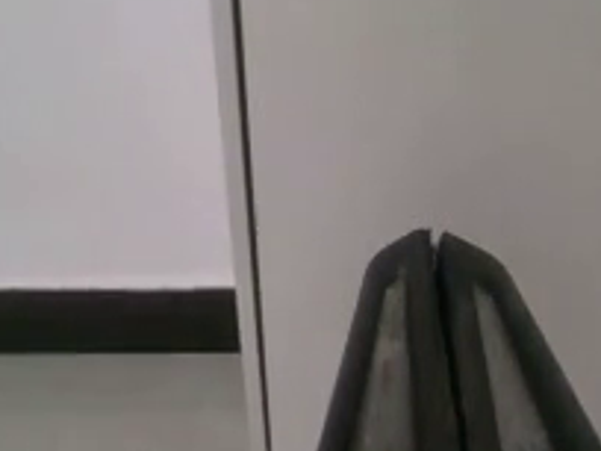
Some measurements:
<question>How far apart are the spot at (337, 243) and the spot at (166, 128) in real space, point to point?</question>
<answer>Looks like 0.320 m.</answer>
<question>Is the spot at (216, 198) located more distant from the camera compared to the spot at (390, 172)?</question>
<answer>yep</answer>
<question>I need to know which of the spot at (490, 201) and the spot at (166, 128) is farther from the camera.</question>
<answer>That would be the spot at (166, 128).</answer>
<question>Depth estimate for the spot at (514, 39), please.</question>
<answer>Looks like 0.420 m.</answer>
<question>What is the depth value of the spot at (405, 89)?</question>
<answer>It's roughly 0.431 m from the lens.</answer>
